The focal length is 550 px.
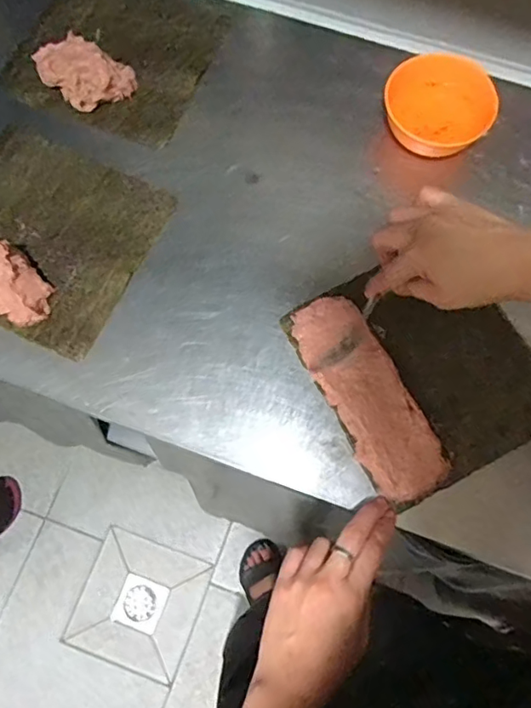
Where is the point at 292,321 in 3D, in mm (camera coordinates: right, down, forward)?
(24, -30, 495)

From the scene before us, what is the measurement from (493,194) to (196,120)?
314 millimetres

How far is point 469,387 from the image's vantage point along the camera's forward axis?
1.586 feet

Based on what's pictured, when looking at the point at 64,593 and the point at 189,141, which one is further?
the point at 64,593

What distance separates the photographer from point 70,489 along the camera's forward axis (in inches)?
47.82

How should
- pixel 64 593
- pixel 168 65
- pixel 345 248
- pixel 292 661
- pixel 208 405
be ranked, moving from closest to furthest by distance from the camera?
pixel 292 661, pixel 208 405, pixel 345 248, pixel 168 65, pixel 64 593

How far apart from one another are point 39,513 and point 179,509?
0.999ft

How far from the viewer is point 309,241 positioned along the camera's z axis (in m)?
0.531

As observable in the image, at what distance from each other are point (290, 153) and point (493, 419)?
0.325 metres

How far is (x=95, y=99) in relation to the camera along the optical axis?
1.826 ft

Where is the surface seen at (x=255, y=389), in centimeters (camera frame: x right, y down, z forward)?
(-0.9, 3.1, 48.2)

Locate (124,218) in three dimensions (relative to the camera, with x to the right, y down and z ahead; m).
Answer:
(-0.137, -0.132, 0.530)

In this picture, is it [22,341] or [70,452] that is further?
[70,452]

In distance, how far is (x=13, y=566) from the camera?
3.811ft

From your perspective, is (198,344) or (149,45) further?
(149,45)

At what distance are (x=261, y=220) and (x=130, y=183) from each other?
135 mm

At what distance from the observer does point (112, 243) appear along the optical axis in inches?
20.52

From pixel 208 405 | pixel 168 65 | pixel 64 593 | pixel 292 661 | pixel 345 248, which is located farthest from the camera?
pixel 64 593

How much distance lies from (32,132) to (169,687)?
42.24 inches

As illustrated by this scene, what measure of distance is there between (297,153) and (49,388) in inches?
13.11

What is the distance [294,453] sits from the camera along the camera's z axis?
0.468 metres

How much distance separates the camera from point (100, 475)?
1216 mm

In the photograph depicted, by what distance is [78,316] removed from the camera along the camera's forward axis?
498 mm
